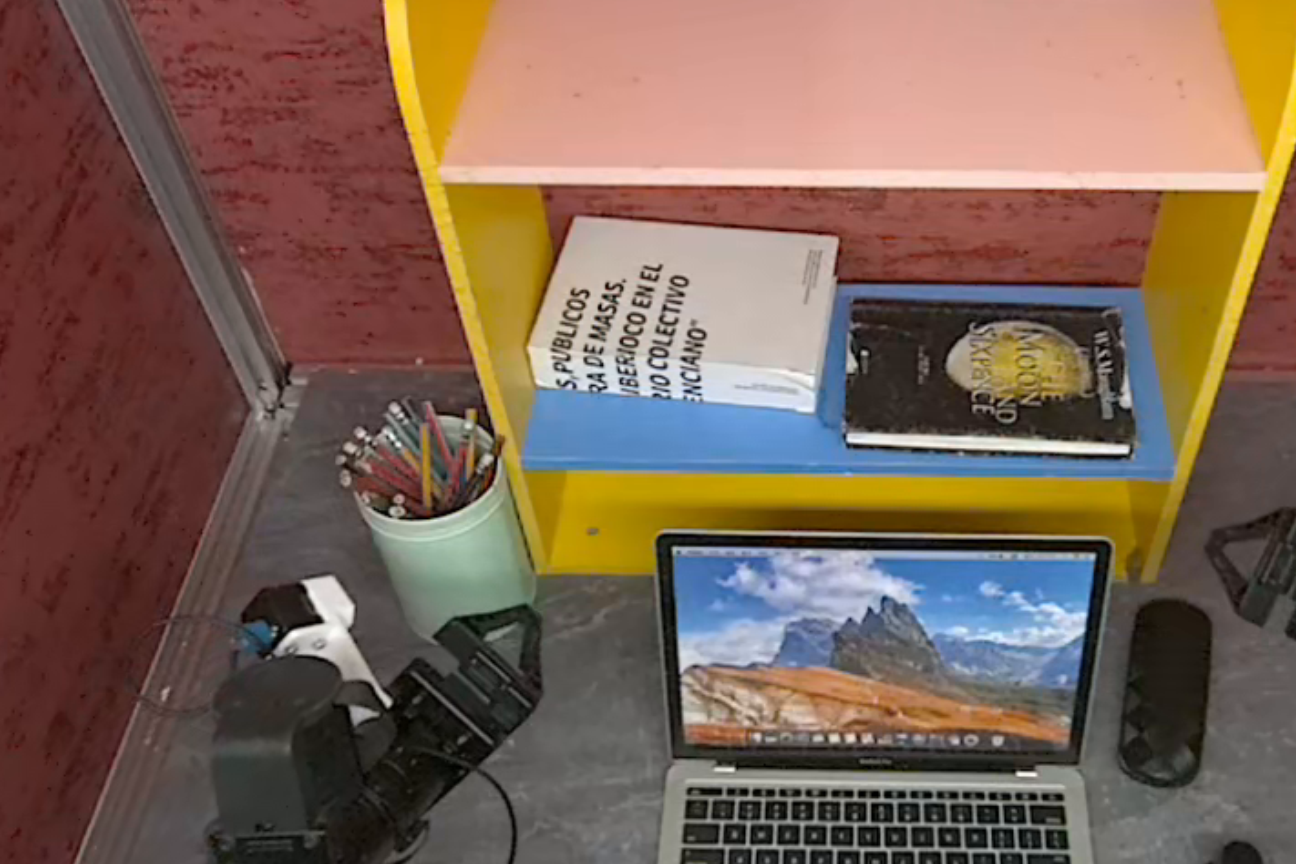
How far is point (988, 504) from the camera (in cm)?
111.4
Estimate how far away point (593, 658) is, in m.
1.048
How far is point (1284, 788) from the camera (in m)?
0.973
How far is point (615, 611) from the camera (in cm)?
106.8
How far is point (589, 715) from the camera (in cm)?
100.7
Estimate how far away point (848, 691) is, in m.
0.932
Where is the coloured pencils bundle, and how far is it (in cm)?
(420, 460), 96.8 cm
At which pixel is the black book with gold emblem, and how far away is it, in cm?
(988, 380), 100.9 cm
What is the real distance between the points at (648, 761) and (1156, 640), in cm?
40.3
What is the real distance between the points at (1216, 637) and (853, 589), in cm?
32.8
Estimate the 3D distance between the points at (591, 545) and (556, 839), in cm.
24.9
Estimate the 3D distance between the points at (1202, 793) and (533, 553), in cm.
55.1
